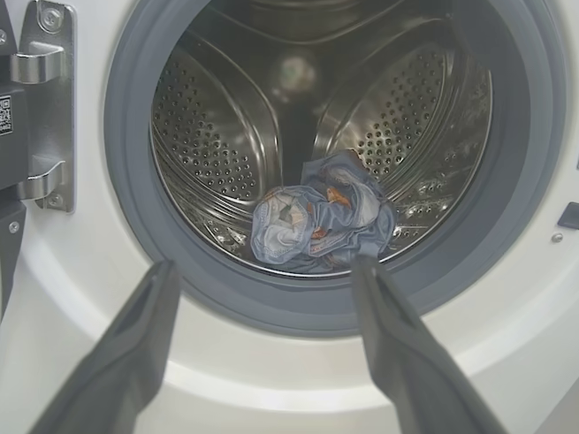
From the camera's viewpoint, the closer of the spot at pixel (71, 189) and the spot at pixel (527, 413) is the spot at pixel (71, 189).
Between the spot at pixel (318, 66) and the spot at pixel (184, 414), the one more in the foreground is the spot at pixel (184, 414).
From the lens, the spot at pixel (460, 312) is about 38 cm away.
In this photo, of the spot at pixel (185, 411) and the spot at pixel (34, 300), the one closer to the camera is the spot at pixel (34, 300).
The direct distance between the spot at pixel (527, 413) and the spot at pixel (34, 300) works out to 46 cm.
